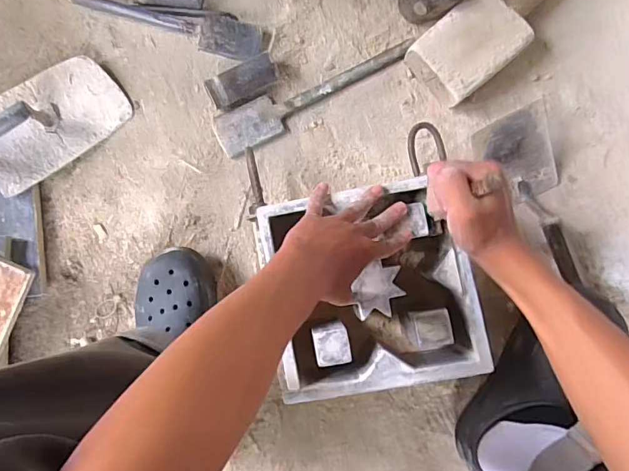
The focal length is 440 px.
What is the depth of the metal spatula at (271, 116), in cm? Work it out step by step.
Endpoints: (214, 128), (414, 40)
Real size ≈ 32.4 cm
Size in the image = √((414 - 214)² + (128 - 40)²) = 219 px
Depth = focal length × real size / size in the image = 440 × 32.4 / 219 = 65.1 cm
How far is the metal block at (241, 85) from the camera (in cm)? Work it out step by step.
Endpoints: (210, 99), (276, 66)
Real size ≈ 10.8 cm
Size in the image = √((276 - 210)² + (99 - 66)²) = 74 px
Depth = focal length × real size / size in the image = 440 × 10.8 / 74 = 64.2 cm
